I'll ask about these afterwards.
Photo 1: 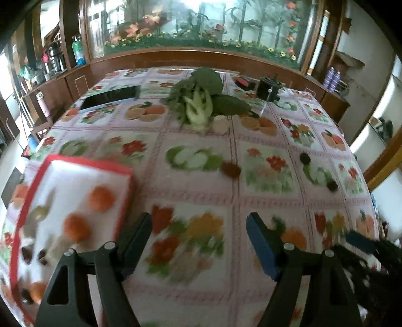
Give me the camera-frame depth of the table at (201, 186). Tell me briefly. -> About 0.204 m.
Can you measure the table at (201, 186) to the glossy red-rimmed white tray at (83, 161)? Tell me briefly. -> Estimated: 0.178 m.
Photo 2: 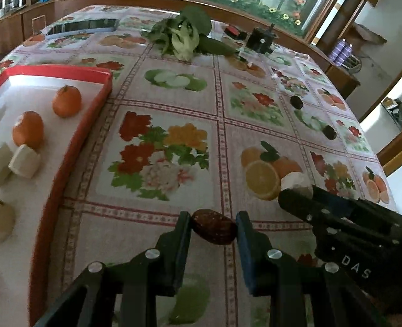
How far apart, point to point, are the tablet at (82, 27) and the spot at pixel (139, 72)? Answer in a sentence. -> The distance is about 0.237 m.
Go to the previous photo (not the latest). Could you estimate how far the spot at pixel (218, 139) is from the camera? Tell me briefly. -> Around 0.255 m.
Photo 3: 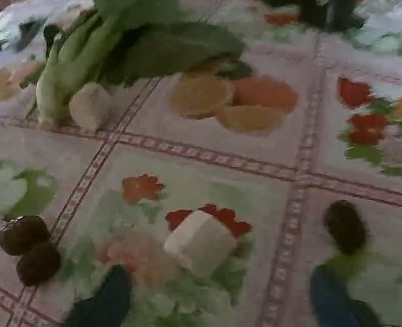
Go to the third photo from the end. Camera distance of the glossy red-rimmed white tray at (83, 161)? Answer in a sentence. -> It's roughly 0.181 m from the lens.
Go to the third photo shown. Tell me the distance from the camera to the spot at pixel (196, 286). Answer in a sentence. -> It's about 0.137 m away.
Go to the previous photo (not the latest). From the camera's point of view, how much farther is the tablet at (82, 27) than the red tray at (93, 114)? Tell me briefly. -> Looks like 0.123 m.
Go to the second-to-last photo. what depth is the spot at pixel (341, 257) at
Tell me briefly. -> Around 0.075 m.
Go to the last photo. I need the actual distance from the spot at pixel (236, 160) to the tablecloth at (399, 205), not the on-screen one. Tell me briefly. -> About 0.099 m, straight-line.
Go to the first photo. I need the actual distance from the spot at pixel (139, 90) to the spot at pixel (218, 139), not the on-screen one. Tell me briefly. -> About 0.266 m apart.
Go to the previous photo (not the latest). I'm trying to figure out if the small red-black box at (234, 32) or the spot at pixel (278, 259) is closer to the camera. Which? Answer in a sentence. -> The nearer one is the spot at pixel (278, 259).
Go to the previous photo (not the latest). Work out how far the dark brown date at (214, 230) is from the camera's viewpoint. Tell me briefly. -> Around 0.106 m.
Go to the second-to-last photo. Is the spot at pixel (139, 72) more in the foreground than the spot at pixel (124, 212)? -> no
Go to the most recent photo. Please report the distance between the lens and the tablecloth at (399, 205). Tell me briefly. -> About 0.150 m from the camera.
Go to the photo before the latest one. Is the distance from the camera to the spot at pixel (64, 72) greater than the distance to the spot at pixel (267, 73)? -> no
